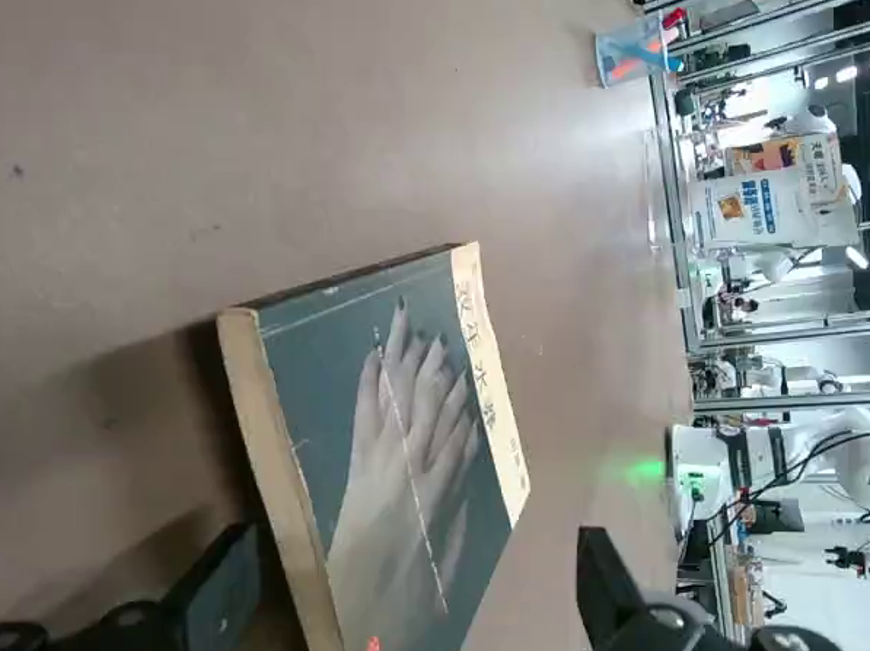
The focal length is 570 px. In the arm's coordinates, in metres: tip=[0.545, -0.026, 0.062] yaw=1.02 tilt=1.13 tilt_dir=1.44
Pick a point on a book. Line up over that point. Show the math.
Book: pixel (369, 388)
Going straight down, the gripper lands at: (339, 533)
Gap right in the image ≈ 0.017 m
Gap up in the image ≈ 0.047 m
Image right, in the arm's axes = (cos(yaw), sin(yaw)) = (cos(1.02), sin(1.02)) = (0.523, 0.852)
Image up, in the arm's axes = (-sin(yaw), cos(yaw)) = (-0.852, 0.523)
Move = gap right × image right + gap up × image up = 0.017 × (0.523, 0.852) + 0.047 × (-0.852, 0.523) = (-0.031, 0.039) m
New position = tip + move = (0.545, -0.026) + (-0.031, 0.039) = (0.514, 0.013) m
Length of the move = √((-0.031)² + 0.039²) = 0.050 m
Lined up to begin with (within 0.02 m)? 0.050 ≥ 0.02, so no
